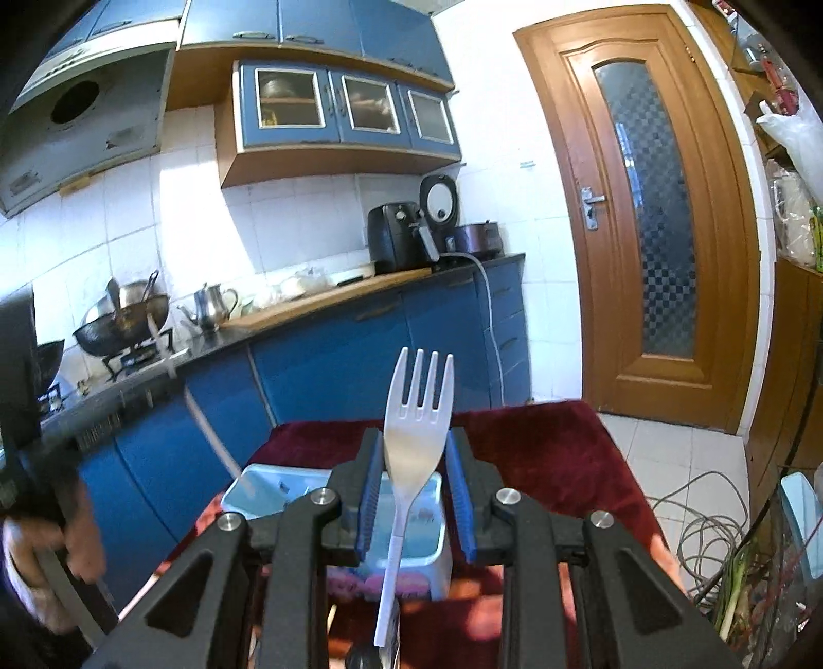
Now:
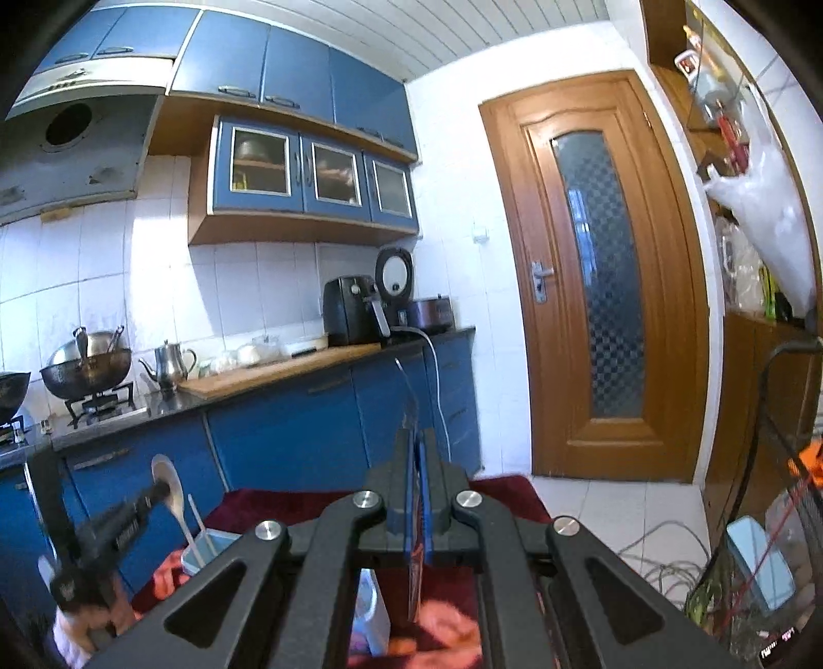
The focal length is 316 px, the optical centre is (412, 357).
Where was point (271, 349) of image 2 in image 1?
[316, 280]
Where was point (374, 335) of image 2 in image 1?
[423, 261]
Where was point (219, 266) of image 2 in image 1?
[255, 204]
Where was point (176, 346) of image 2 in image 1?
[216, 287]
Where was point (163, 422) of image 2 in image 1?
[206, 362]
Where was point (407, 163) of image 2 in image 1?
[443, 91]
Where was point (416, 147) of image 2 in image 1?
[452, 76]
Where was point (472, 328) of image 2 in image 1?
[522, 254]
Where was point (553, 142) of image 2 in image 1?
[596, 69]
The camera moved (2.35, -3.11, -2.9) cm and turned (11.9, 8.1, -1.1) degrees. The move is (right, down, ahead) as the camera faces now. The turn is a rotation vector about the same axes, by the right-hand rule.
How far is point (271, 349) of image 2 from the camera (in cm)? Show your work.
Same point in image 1: (316, 280)
Lens distortion: too large to triangulate
Depth ≈ 104.8 cm
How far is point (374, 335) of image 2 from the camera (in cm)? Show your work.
Same point in image 1: (423, 261)
Lens distortion: small
Without the rotation = (423, 261) rotated by (-11.9, -8.1, 1.1) degrees = (380, 329)
Disparity in x = 380 − 374 = 6 px, too small to triangulate
Depth ≈ 126.6 cm
